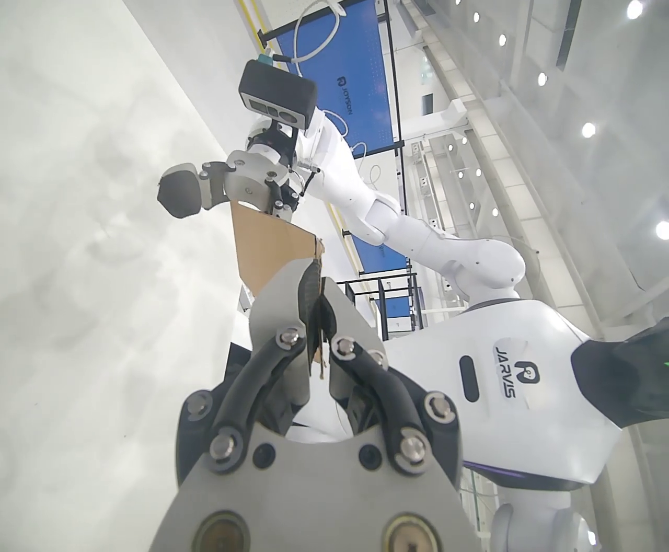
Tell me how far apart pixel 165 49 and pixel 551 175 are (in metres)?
5.250

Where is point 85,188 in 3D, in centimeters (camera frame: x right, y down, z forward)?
(-29.1, -11.4, 29.2)

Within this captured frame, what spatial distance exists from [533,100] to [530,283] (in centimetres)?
299.0

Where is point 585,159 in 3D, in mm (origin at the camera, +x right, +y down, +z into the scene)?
(3695, -1687, 3158)

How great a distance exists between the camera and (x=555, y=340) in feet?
1.204

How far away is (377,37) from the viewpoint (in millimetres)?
2149

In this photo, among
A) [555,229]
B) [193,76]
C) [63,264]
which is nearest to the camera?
[63,264]

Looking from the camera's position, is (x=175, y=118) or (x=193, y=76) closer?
(x=175, y=118)

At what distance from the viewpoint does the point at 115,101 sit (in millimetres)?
334

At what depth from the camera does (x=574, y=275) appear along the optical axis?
365.6 cm

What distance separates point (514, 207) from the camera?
4274 millimetres

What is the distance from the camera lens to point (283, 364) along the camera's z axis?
0.082m

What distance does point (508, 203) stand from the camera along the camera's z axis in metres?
4.390

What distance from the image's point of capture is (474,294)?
0.520 m

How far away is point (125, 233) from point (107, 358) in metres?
0.168

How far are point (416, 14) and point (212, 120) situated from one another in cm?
659.0

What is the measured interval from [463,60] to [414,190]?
2.751 metres

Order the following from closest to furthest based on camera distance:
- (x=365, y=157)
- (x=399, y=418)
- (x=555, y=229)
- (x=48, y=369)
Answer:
(x=399, y=418), (x=48, y=369), (x=365, y=157), (x=555, y=229)

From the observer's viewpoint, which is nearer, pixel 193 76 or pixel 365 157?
pixel 193 76

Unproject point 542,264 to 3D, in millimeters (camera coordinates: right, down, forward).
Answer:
(3596, -262, 3867)

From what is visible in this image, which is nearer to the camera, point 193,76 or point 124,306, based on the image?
point 124,306

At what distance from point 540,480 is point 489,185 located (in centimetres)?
585.6

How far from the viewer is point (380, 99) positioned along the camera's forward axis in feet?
8.563
